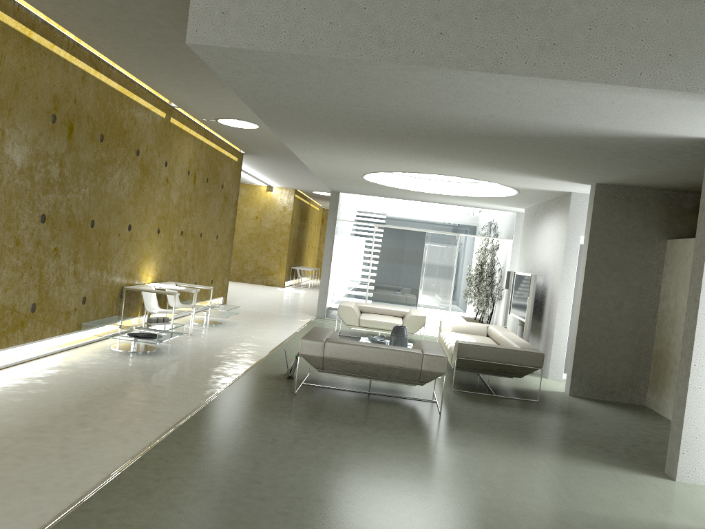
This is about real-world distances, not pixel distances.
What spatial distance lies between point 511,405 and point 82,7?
5771 millimetres

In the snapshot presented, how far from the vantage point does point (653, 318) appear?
7.65 meters

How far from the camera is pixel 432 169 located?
811 cm

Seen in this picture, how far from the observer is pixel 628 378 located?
7.68m

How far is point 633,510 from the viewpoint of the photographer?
13.4 ft

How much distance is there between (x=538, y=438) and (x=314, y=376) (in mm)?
2630

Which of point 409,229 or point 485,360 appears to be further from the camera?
point 409,229

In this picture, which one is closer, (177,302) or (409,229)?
(177,302)

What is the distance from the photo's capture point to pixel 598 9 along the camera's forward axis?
12.3ft

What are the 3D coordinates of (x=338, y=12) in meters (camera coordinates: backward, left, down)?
(-3.87, 0.09, -1.59)

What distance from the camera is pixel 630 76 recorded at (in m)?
3.75

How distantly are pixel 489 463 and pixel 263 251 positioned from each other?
16225 mm

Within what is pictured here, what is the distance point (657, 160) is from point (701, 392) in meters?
2.28

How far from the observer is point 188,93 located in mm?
8047

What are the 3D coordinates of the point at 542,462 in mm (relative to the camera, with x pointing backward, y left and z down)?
(-4871, -1513, 1579)

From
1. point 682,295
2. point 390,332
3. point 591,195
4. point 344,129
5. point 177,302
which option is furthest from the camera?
point 390,332

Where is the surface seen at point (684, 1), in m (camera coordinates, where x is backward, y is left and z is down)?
(-3.72, -2.02, -1.61)

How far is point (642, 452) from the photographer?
18.0 ft

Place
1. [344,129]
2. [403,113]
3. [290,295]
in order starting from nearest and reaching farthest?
[403,113] → [344,129] → [290,295]

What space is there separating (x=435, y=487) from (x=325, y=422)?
56.6 inches

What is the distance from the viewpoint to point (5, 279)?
5631 mm

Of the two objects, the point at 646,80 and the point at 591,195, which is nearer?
the point at 646,80

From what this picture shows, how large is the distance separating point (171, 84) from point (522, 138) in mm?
4486
